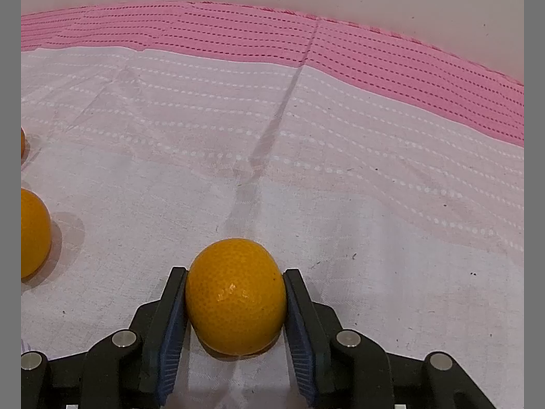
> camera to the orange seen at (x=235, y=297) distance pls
9.4 cm
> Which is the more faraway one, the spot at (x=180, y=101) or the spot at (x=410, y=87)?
the spot at (x=410, y=87)
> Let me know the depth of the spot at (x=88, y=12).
32.7 cm
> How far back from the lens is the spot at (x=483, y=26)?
28.1 cm
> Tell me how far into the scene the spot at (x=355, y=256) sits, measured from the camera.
13.7 cm
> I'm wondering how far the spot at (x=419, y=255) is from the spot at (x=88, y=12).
46.9 cm
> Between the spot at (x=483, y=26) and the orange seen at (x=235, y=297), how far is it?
41.0 cm
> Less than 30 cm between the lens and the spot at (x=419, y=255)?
yes
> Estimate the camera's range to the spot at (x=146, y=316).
8.7 cm
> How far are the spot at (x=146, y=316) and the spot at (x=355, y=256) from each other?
9.0 cm
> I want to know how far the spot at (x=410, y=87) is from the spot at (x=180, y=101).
19.2 cm
